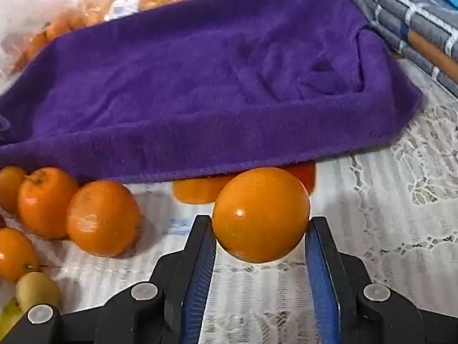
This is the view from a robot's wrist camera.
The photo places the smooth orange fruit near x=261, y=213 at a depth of 10.2cm.
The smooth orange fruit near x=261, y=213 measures 3.1cm across.
